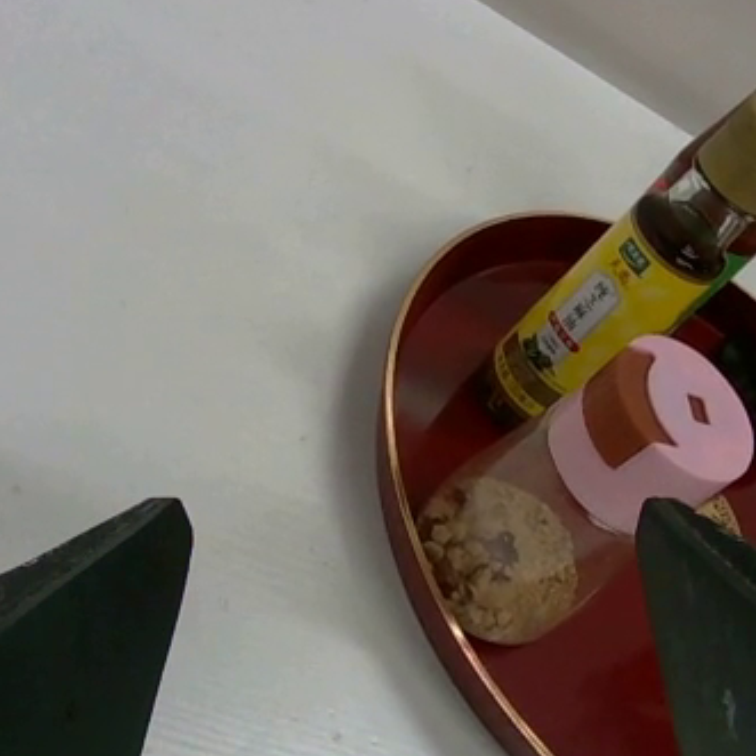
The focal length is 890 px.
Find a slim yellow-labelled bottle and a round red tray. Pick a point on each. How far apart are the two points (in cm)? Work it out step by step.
Slim yellow-labelled bottle: at (640, 279), depth ≈ 29.2 cm
Round red tray: at (574, 702), depth ≈ 30.2 cm
Offset across the image ≈ 14.3 cm
Depth offset = 30.2 − 29.2 = 1.0 cm
Straight-line distance = √(offset across the image² + depth offset²) = √(14.3² + 1.0²) = 14.3 cm
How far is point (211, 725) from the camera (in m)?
0.244
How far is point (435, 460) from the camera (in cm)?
33.1
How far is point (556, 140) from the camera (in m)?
0.508
